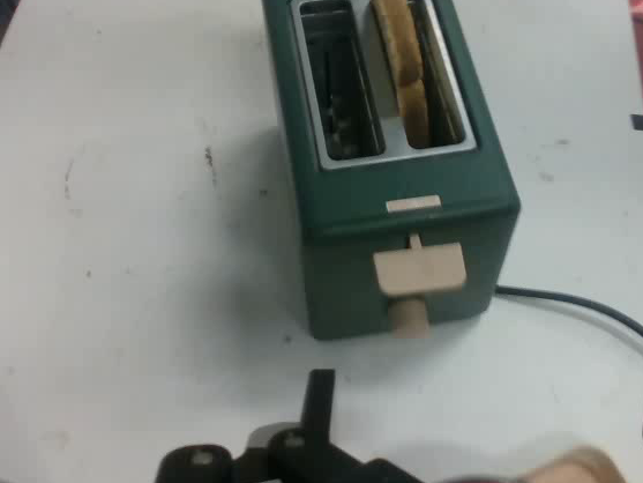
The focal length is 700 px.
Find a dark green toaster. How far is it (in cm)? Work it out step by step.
Pixel: (393, 184)
Opposite edges: (291, 164), (496, 135)
Size in the image = √((496 − 291)² + (164 − 135)²) = 207 px
Actual size ≈ 12.2 cm
Depth = focal length × actual size ÷ size in the image = 700 × 12.2 ÷ 207 = 41.3 cm
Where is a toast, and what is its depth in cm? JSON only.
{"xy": [399, 44], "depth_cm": 39.4}
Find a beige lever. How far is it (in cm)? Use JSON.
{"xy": [421, 269], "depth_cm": 38.9}
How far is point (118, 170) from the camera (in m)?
0.593
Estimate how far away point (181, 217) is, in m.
0.572
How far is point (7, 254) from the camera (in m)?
0.553
